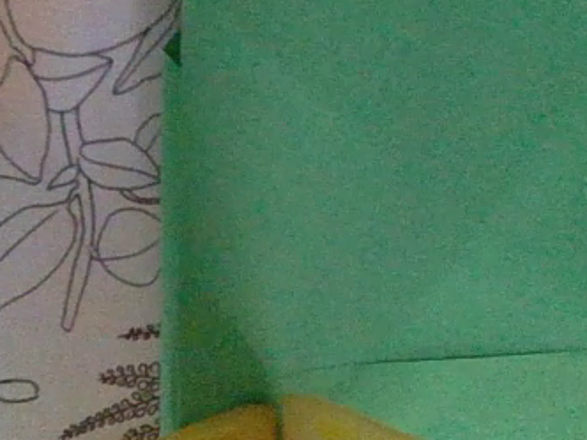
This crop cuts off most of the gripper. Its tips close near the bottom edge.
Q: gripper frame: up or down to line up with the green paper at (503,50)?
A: Up.
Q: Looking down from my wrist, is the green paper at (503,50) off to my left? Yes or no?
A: No.
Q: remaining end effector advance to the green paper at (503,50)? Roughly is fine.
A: 2 cm.
